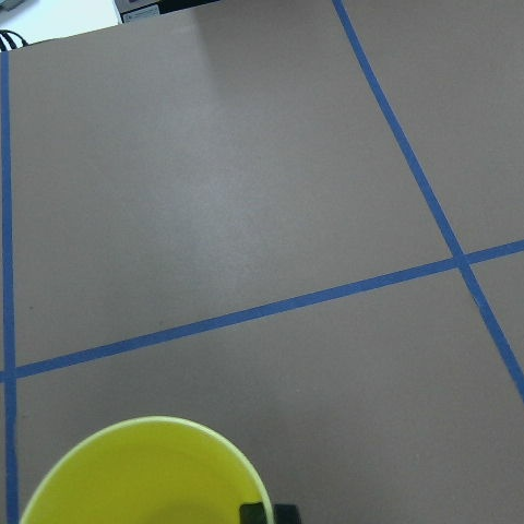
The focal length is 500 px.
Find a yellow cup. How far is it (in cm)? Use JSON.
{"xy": [152, 469], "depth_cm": 21.2}
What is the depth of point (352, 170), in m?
0.49
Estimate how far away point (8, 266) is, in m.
0.48
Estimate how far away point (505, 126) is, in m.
0.50
